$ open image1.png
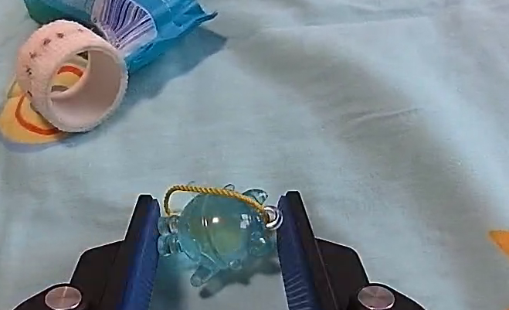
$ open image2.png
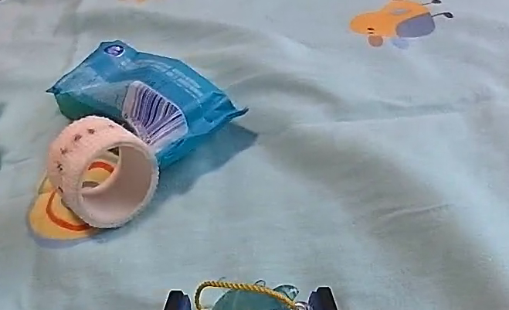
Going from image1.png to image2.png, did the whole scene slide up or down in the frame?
Down
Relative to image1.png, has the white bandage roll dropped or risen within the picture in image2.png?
Dropped
